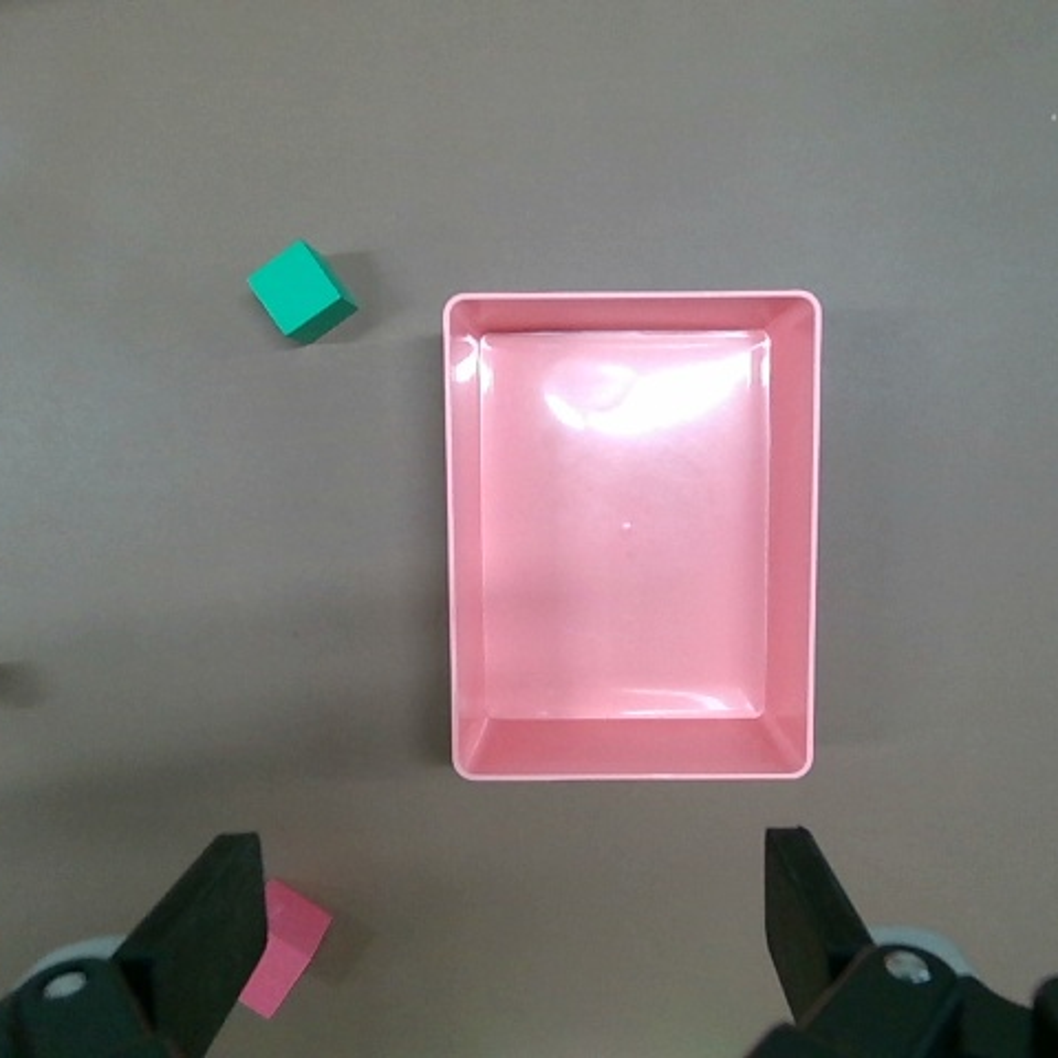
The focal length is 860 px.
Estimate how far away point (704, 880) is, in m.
0.68
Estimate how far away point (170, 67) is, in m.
0.62
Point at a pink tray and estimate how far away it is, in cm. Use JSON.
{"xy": [633, 430], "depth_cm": 64.2}
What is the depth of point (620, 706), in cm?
66.6
